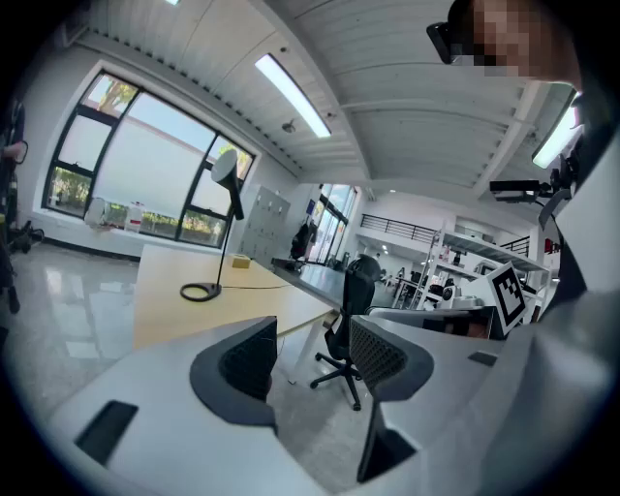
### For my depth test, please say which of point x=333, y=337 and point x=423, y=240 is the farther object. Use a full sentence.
In this photo, of point x=333, y=337 and point x=423, y=240, the more distant one is point x=423, y=240.

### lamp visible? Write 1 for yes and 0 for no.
1

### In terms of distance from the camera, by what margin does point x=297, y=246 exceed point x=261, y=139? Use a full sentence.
Relative to the camera, point x=297, y=246 is deeper than point x=261, y=139 by 1.09 m.

